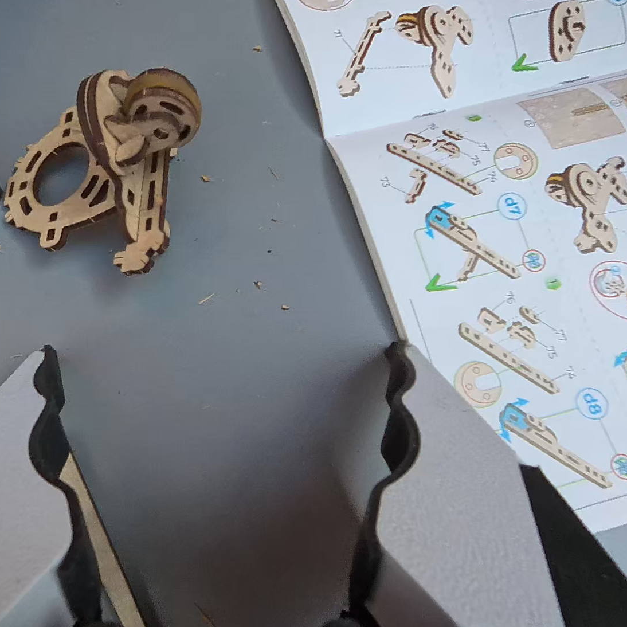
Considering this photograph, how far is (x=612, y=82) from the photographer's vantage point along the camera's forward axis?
0.211 m

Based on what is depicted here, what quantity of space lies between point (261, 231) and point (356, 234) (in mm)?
34

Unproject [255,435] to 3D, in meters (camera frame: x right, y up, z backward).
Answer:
(-0.018, -0.038, -0.139)

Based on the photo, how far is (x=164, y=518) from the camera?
124mm

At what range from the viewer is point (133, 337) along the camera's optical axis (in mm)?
145

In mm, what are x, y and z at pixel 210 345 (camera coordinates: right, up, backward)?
(-34, -11, -148)

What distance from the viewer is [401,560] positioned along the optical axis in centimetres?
6.8

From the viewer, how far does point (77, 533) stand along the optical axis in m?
0.064

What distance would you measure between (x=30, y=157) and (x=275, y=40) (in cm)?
10.8

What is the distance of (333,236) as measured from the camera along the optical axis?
0.172m

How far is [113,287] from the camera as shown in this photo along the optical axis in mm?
150

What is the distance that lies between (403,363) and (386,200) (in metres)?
0.069

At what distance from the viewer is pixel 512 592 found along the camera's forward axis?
6.6 centimetres

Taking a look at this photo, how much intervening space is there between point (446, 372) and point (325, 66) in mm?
120

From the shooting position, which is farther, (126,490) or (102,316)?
(102,316)

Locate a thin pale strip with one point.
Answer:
(109, 562)
